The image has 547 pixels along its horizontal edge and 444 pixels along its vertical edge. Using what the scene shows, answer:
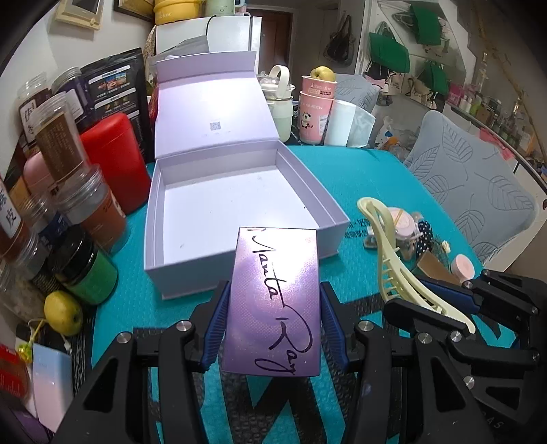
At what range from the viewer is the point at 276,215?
0.989 ft

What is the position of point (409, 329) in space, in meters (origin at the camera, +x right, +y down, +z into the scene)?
(0.076, 0.055, 0.089)

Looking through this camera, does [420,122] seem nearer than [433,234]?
No

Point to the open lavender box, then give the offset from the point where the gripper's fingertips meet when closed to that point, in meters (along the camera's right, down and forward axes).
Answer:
(157, 219), offset (-0.147, -0.050, 0.111)

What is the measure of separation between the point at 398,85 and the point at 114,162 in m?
2.40

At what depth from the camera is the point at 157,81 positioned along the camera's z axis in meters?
0.32

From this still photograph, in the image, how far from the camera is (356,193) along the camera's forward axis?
0.36 meters

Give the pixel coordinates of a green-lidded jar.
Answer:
[89, 270]

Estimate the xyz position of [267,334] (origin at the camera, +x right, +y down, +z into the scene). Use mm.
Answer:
(-2, 53, 97)

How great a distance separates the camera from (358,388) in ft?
0.16

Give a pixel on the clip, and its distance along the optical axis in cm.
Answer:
[397, 262], 10.6 cm

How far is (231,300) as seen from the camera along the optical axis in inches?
4.22

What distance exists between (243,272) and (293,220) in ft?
0.62

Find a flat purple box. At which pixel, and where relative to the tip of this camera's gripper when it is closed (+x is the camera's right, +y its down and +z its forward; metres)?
[277, 301], offset (0.003, 0.002, -0.023)

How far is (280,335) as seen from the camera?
9.7cm

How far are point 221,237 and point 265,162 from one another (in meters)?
0.19

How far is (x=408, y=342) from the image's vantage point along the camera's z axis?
66 millimetres

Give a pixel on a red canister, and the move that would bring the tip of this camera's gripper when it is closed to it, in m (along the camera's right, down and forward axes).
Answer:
(116, 161), offset (-0.222, -0.135, 0.096)

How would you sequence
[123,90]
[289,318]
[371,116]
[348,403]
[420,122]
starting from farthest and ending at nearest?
[420,122] > [371,116] > [123,90] > [348,403] > [289,318]

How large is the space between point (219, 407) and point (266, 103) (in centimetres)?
47.8

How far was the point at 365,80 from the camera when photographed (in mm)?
588

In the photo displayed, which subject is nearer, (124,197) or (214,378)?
(214,378)
